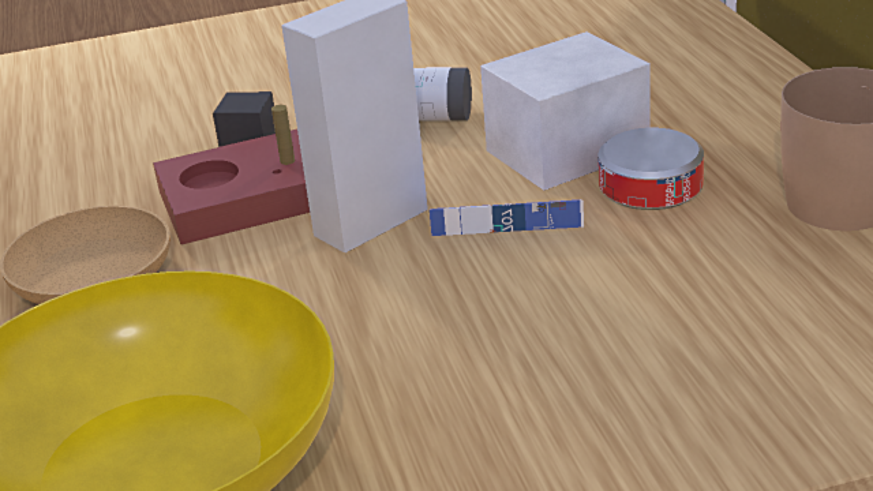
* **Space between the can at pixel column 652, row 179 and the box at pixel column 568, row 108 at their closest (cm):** 0.6 centimeters
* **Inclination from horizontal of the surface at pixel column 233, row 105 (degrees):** 1 deg
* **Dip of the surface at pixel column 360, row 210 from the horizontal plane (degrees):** 90 deg
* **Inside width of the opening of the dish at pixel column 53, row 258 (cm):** 12.6 centimeters
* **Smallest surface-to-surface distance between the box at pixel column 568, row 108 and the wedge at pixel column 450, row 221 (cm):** 1.8 centimeters
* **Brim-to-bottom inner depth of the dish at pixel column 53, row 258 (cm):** 2.2 centimeters
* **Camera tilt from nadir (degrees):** 59 deg
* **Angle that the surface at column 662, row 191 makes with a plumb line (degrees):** 0 deg
